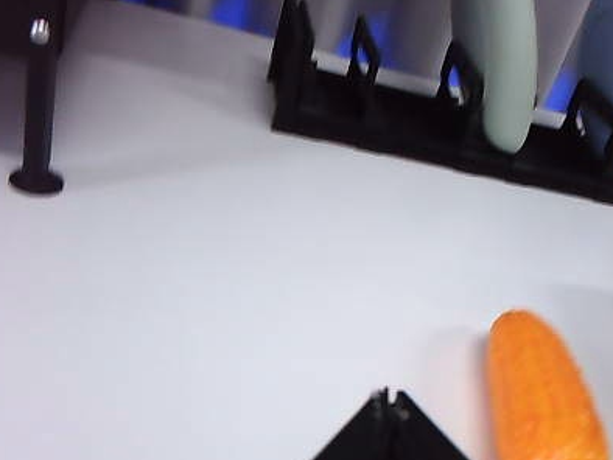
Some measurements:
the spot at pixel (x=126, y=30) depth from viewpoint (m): 0.655
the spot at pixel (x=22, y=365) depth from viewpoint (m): 0.317
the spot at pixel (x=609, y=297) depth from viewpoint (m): 0.492
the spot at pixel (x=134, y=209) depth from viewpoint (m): 0.435
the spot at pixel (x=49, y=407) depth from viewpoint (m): 0.302
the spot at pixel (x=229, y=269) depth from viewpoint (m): 0.409
